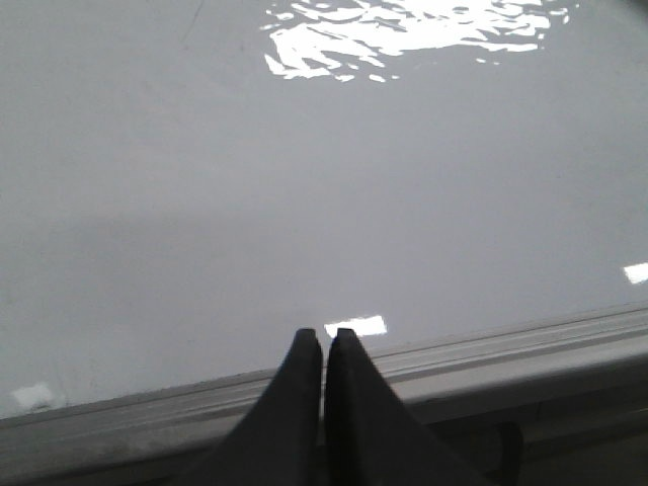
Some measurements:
The point at x=102, y=412 has a depth from the camera of 155 millimeters.
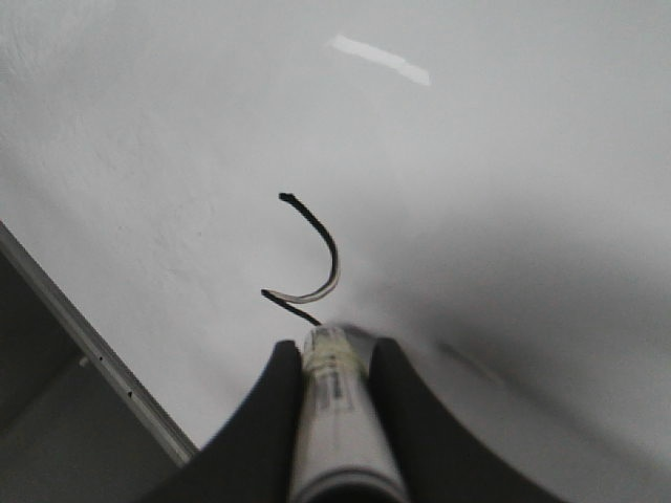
The point at x=160, y=169 has a depth from the camera of 235 millimeters.
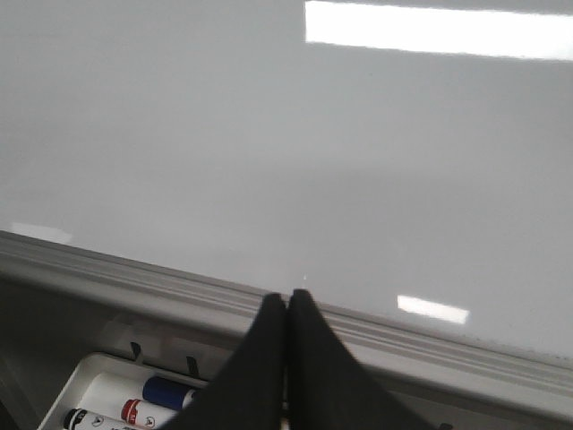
The point at x=314, y=290 has a depth from the camera of 239 millimeters.
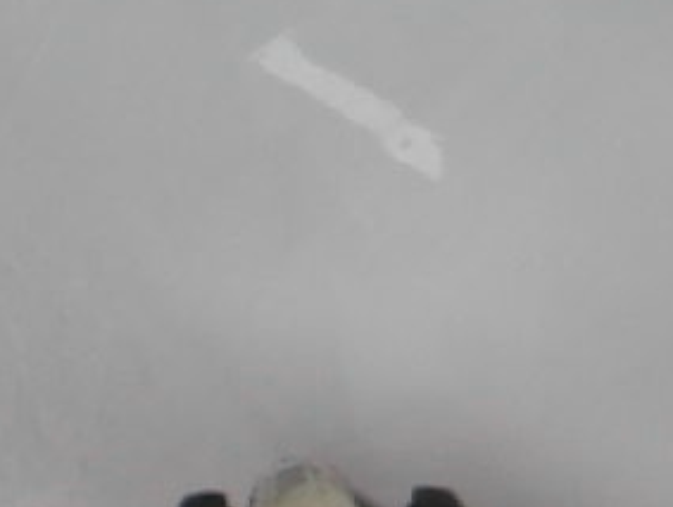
The point at x=569, y=334 has a depth from the camera of 185 millimeters.
